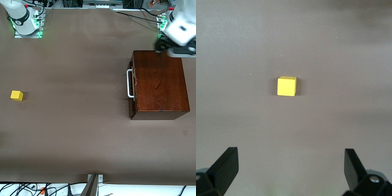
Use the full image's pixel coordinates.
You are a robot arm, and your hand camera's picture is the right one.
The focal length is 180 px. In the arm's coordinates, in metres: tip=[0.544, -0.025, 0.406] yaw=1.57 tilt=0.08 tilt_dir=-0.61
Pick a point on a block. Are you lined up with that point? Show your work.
Block: at (287, 86)
Where the gripper would land: (305, 82)
Offset right in the picture ≈ -0.052 m
Offset up in the picture ≈ -0.001 m
Picture right, in the arm's axes = (cos(yaw), sin(yaw)) = (cos(1.57), sin(1.57)) = (0.001, 1.000)
Picture up, in the arm's axes = (-sin(yaw), cos(yaw)) = (-1.000, 0.001)
Move = offset right × picture right + offset up × picture up = -0.052 × (0.001, 1.000) + (-0.001) × (-1.000, 0.001) = (0.001, -0.052) m
Target = tip + move = (0.544, -0.025) + (0.001, -0.052) = (0.545, -0.077) m
Distance to move = √(0.001² + (-0.052)²) = 0.052 m
Lined up (within 0.02 m)? 0.052 ≥ 0.02, so no
